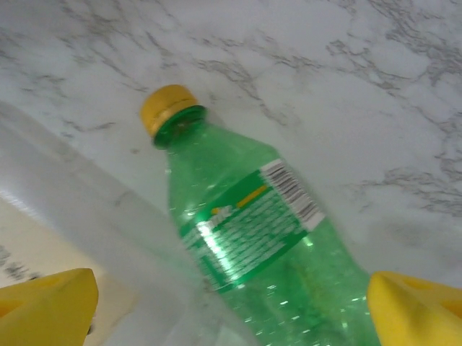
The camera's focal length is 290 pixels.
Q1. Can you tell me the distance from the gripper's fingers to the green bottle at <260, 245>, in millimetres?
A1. 18 millimetres.

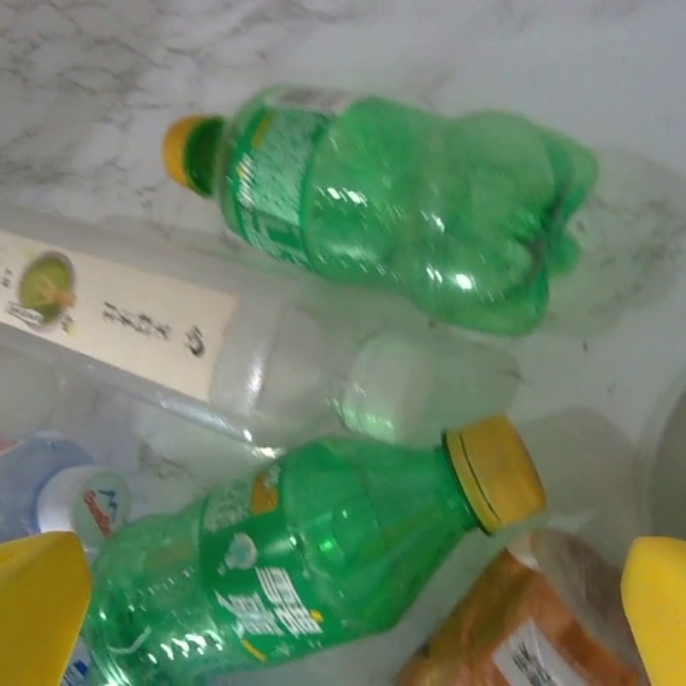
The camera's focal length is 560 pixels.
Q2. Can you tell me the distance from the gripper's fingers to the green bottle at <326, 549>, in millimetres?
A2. 58 millimetres.

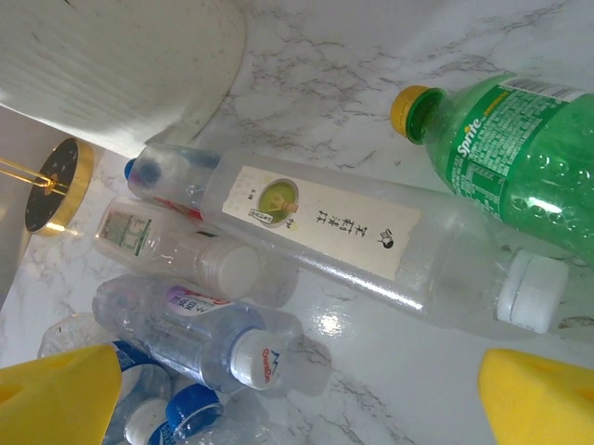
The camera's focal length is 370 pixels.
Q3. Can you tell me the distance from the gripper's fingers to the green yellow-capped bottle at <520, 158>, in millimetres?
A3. 115 millimetres.

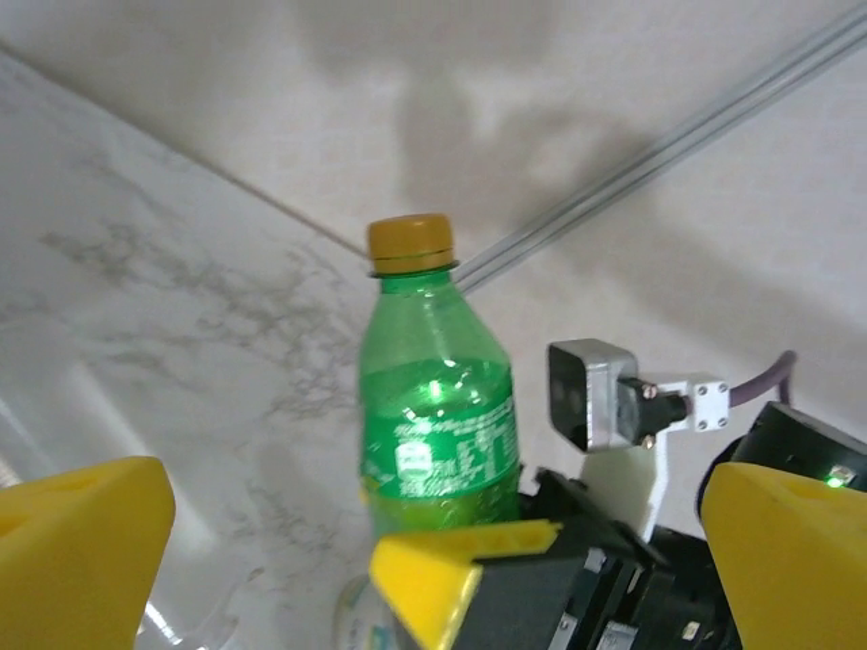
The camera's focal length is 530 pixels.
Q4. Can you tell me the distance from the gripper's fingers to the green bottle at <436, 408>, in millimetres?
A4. 81 millimetres.

